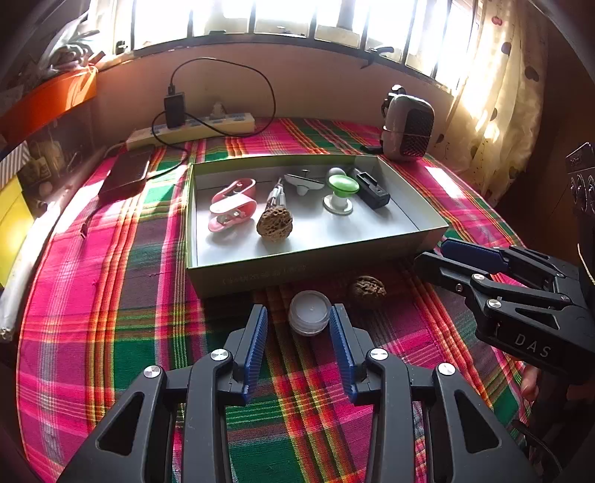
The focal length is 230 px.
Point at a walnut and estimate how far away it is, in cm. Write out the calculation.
Position in the image: (275, 223)
Edges: (257, 223), (292, 223)
Apparent size = 292 − 257 = 35 px
Real size ≈ 2.8 cm
Distance from the camera = focal length × real size / apparent size = 230 × 2.8 / 35 = 18.4 cm
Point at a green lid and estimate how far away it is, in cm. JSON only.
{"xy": [344, 187], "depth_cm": 22.0}
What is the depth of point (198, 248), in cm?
18.3
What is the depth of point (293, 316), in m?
0.14
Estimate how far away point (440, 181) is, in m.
0.37
